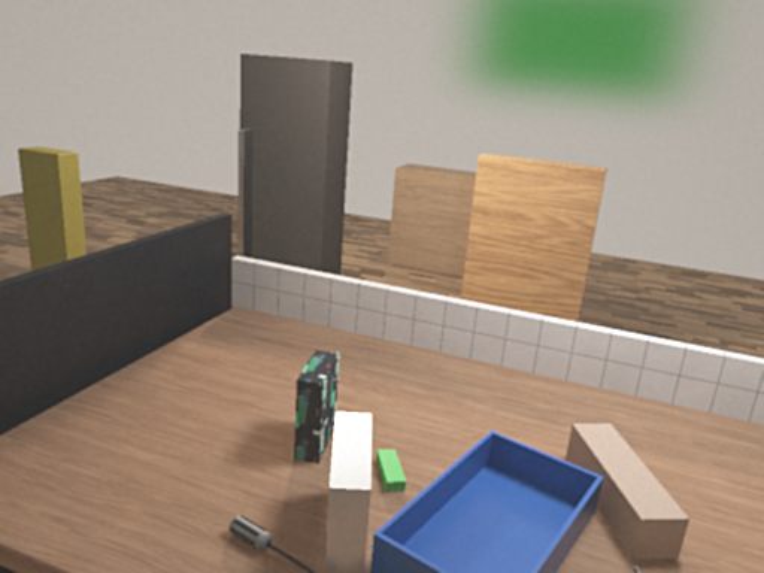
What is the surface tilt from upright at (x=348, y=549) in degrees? 0°
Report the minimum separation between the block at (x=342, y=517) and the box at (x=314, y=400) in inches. 2.3 inches
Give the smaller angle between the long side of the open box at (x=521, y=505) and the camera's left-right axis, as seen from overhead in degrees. 54°
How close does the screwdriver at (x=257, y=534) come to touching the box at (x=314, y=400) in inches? 5.4 inches
